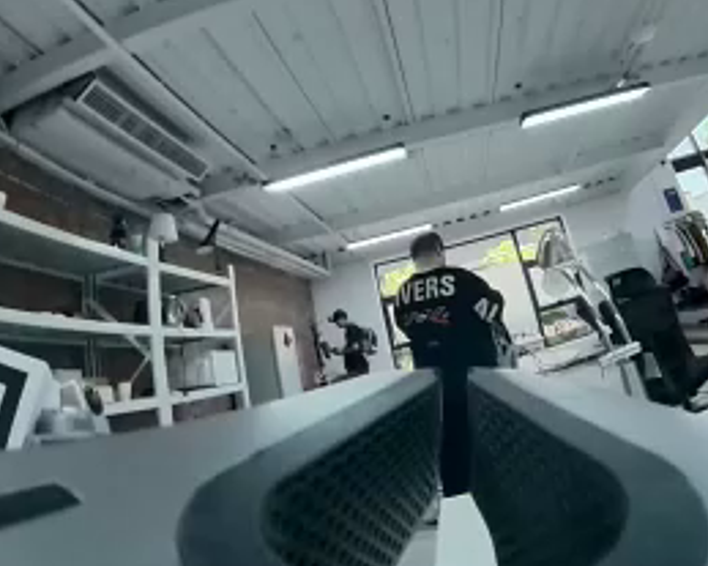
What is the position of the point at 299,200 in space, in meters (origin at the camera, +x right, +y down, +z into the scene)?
(-0.602, -0.859, 4.468)

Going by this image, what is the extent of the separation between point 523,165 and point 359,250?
2434mm

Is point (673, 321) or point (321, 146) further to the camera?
point (321, 146)

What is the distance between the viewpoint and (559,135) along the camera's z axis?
3.825 metres

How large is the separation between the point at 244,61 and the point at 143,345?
183.4cm

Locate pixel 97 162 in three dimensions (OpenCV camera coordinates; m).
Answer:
(-1.764, -0.707, 2.611)

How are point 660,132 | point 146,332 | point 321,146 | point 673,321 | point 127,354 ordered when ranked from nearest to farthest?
point 673,321 < point 146,332 < point 127,354 < point 321,146 < point 660,132

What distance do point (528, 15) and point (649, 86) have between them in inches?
54.14

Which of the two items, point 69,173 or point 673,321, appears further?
point 69,173

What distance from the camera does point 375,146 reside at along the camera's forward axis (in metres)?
3.362

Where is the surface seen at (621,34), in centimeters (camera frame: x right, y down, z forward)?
(202.9, -183.4, 232.3)

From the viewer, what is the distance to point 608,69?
278.5cm

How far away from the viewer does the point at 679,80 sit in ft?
8.935

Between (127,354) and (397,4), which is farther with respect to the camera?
(127,354)

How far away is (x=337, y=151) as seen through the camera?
3.439m

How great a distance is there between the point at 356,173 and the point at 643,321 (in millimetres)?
2904

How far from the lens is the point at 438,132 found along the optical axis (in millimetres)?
3229

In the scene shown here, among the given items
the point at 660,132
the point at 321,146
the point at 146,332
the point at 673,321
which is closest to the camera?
the point at 673,321

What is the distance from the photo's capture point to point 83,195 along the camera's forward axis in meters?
2.837

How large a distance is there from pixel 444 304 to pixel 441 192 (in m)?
2.929

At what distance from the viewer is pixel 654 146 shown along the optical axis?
4.127 meters

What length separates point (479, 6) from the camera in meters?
2.035

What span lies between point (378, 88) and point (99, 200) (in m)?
2.272
